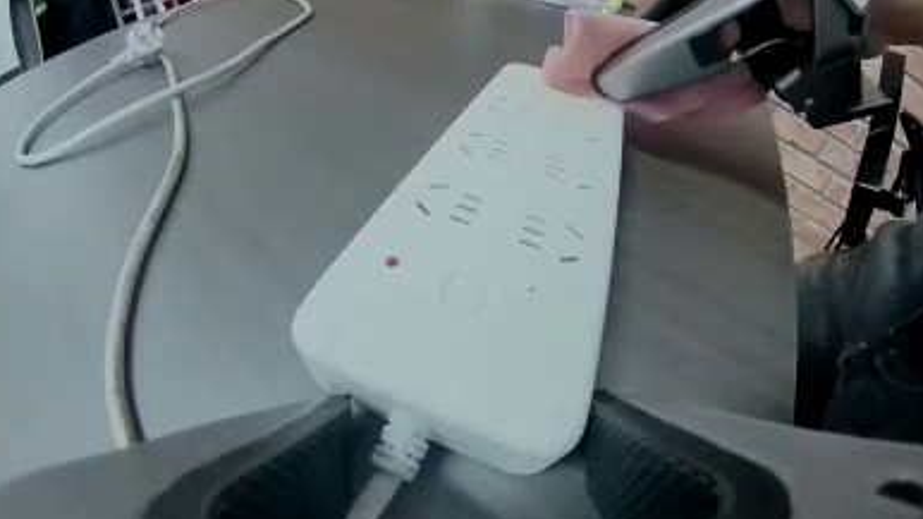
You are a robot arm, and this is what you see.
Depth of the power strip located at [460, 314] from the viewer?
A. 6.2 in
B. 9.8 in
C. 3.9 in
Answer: C
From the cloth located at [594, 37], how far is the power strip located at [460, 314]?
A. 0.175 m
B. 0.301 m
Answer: A
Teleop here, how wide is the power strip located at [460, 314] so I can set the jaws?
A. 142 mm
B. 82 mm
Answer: B
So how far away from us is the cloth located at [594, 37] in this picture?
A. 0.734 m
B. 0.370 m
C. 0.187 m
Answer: C
